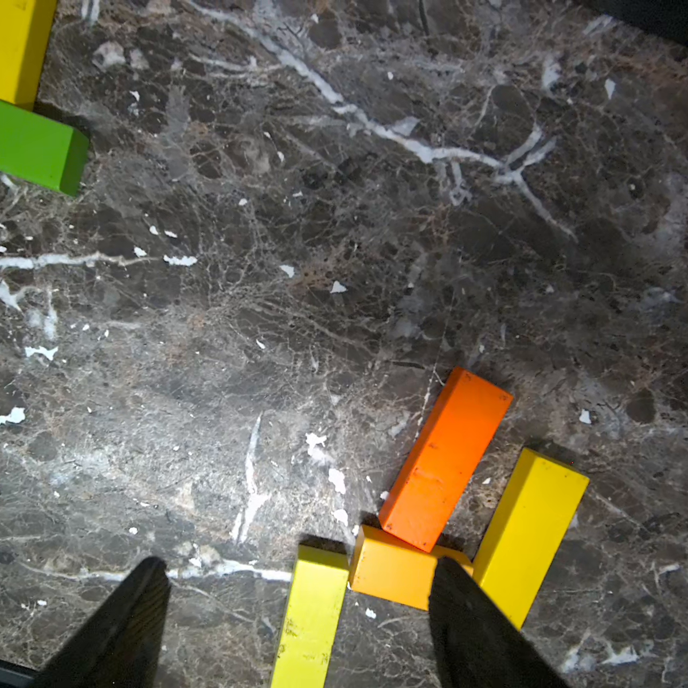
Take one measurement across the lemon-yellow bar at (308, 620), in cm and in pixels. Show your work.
True size ≈ 2.9 cm
Edge pixels: (285, 616), (337, 626)
Apparent size = √((337 - 285)² + (626 - 616)²) = 53 px
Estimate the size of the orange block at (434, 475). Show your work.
True size ≈ 8.9 cm
Edge pixels: (400, 539), (485, 381)
Apparent size = √((485 - 400)² + (539 - 381)²) = 179 px
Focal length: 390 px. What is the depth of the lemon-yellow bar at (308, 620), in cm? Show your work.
Distance = focal length × true size / apparent size = 390 × 2.9 / 53 = 21.3 cm
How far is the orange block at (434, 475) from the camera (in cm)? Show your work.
Distance = focal length × true size / apparent size = 390 × 8.9 / 179 = 19.4 cm
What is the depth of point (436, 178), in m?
0.200
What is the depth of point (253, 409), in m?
0.214
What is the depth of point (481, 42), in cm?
19.4
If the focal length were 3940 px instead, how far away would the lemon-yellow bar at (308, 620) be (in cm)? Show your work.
Distance = focal length × true size / apparent size = 3940 × 2.9 / 53 = 215.6 cm
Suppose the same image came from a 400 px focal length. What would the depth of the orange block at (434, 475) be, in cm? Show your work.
Distance = focal length × true size / apparent size = 400 × 8.9 / 179 = 19.9 cm
